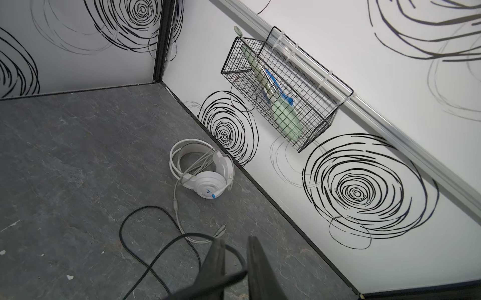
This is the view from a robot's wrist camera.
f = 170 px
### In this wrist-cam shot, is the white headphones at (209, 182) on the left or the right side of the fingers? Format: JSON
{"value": "left"}

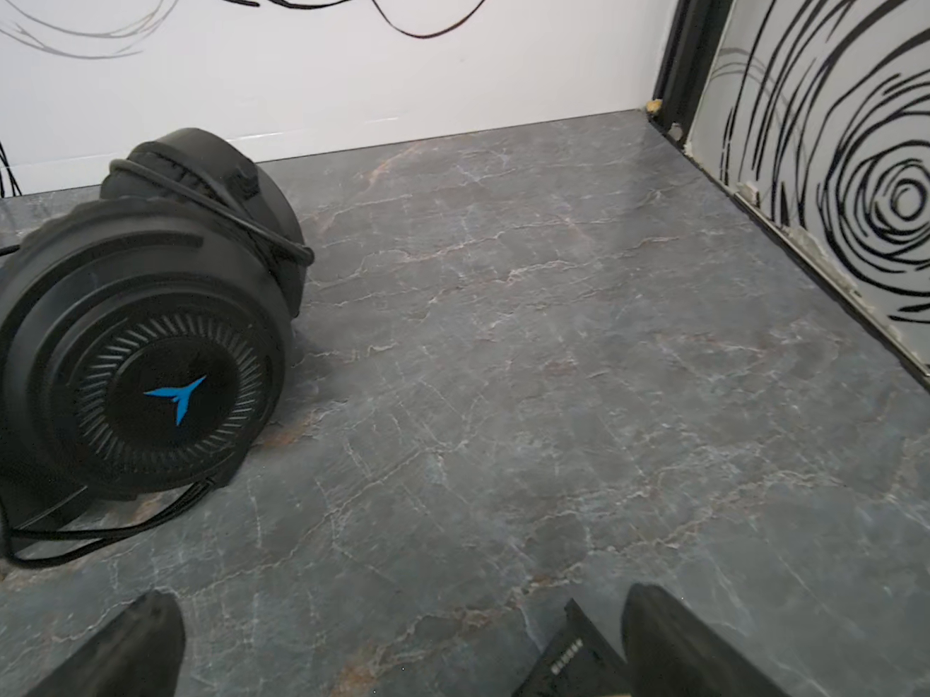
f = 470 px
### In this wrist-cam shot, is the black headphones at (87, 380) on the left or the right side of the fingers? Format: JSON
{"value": "left"}

